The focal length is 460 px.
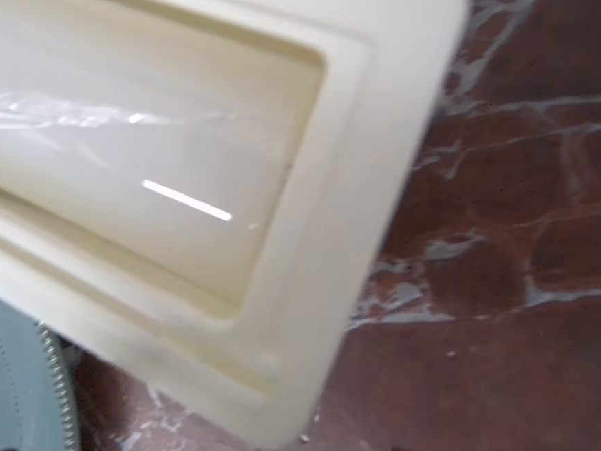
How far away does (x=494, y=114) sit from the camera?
0.164m

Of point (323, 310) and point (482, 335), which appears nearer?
point (323, 310)

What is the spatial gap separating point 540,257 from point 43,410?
0.178m

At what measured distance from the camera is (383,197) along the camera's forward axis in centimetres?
9.1

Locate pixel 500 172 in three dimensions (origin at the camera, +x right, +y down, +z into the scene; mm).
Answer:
(61, -16, 165)

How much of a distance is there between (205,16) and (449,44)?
0.157 feet

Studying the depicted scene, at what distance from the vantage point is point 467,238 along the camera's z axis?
0.544 ft

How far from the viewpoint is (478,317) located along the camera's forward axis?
16.6 cm

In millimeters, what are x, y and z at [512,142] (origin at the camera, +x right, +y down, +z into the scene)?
(65, -25, 164)

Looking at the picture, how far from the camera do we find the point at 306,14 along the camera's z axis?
9.4 cm

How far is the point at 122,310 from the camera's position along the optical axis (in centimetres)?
9.7

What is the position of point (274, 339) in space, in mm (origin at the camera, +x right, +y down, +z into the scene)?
(-6, 21, 94)

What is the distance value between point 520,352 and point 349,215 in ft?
0.332

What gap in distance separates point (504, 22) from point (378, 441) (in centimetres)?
13.4

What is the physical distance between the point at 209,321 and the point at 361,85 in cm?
5.3

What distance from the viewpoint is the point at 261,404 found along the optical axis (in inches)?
3.68

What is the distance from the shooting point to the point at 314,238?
0.093 meters

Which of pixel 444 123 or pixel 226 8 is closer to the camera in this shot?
pixel 226 8

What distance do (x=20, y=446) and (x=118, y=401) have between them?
0.041m

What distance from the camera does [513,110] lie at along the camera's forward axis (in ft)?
0.537

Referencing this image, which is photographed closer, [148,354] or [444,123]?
[148,354]
